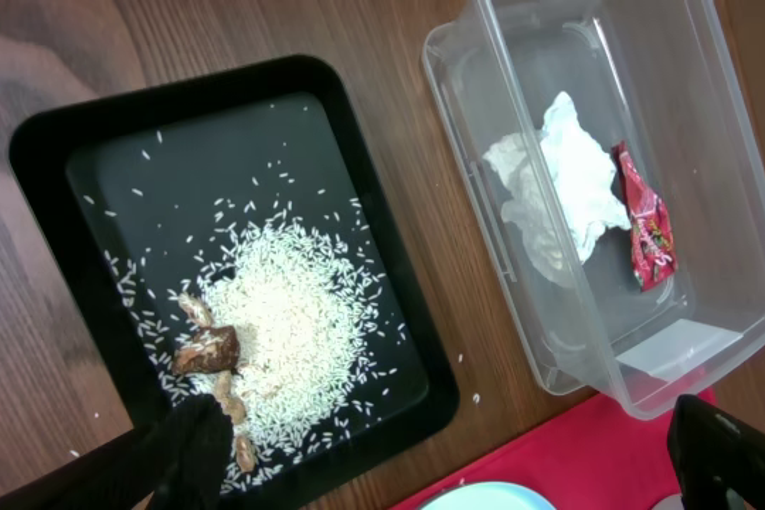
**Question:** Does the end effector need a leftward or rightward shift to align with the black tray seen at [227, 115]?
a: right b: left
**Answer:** b

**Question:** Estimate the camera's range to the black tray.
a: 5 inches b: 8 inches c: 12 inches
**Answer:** c

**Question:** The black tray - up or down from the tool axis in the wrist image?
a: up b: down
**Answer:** a

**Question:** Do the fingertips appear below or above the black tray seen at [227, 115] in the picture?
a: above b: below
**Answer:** b

